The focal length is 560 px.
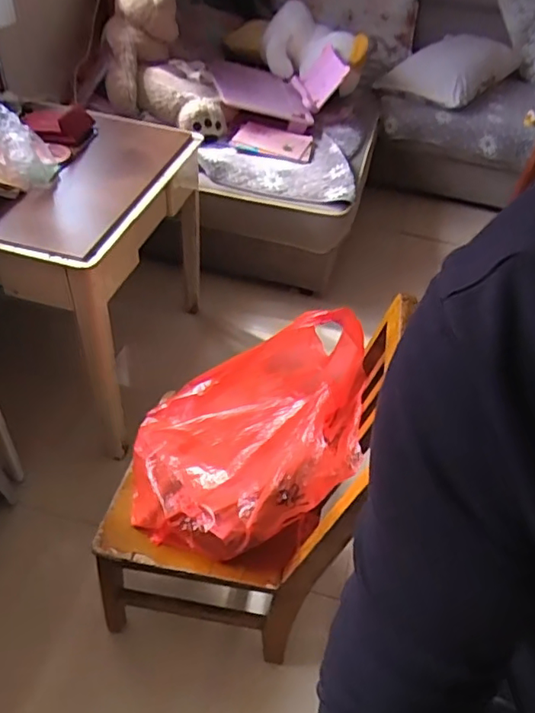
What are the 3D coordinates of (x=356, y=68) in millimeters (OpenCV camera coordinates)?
(388, -1261, 2433)

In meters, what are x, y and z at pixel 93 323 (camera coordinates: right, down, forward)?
(-0.385, -0.073, 1.230)

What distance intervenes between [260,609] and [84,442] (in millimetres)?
644

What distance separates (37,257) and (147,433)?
1.375 feet

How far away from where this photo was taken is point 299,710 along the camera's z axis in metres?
1.10

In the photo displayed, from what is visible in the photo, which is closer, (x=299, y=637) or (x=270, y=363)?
(x=270, y=363)

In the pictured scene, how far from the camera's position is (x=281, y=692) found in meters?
1.12

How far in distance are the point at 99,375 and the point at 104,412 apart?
0.12m

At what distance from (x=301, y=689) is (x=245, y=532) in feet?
1.62

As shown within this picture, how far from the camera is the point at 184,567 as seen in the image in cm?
89.5

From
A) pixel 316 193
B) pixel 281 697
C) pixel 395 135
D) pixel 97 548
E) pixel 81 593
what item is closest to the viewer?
pixel 97 548

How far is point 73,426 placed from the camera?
139.9 cm

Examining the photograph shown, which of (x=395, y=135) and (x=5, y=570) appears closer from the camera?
(x=5, y=570)

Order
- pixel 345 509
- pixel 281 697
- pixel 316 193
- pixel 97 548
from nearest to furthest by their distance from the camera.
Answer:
pixel 345 509
pixel 97 548
pixel 281 697
pixel 316 193

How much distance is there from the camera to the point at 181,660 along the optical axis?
3.834 ft

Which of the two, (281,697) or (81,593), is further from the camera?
(81,593)

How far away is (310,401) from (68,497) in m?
0.79

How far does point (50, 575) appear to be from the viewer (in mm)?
1249

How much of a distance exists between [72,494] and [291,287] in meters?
1.10

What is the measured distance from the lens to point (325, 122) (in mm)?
2209

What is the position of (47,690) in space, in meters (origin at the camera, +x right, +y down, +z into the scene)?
(-0.446, 0.678, 1.129)

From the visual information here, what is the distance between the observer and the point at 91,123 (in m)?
1.42

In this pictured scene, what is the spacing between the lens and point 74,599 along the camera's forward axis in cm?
123.9
